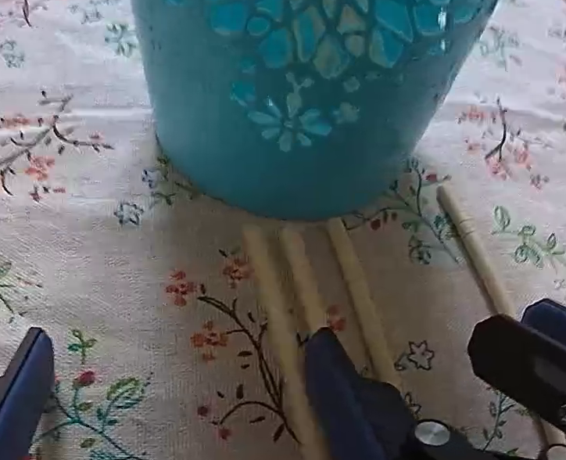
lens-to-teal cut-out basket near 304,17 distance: 9.5 centimeters
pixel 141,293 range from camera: 13.8 centimeters
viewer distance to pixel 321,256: 15.6 centimeters
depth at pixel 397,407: 9.4 centimeters
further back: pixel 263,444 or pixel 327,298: Pixel 327,298
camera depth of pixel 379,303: 15.0 centimeters
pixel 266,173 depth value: 14.1 centimeters
